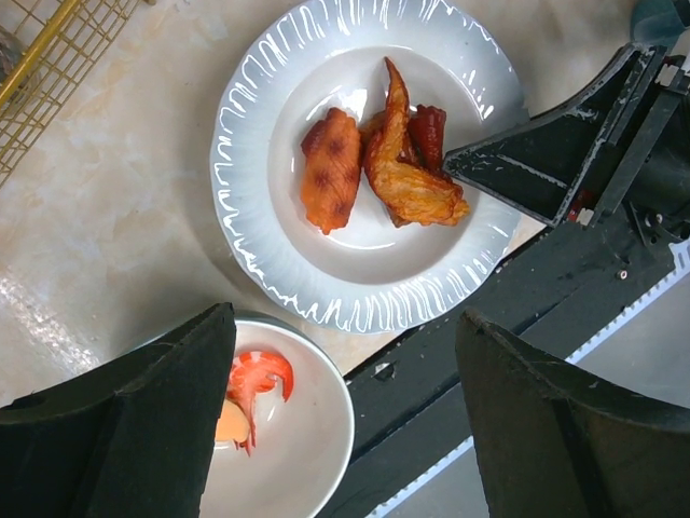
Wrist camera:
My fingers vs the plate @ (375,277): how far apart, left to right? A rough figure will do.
right: 2 centimeters
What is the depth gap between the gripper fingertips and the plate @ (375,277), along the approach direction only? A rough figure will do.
roughly 11 centimeters
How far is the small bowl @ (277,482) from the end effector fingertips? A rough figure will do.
roughly 21 centimeters
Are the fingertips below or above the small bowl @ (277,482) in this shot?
above
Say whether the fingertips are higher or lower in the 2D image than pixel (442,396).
higher
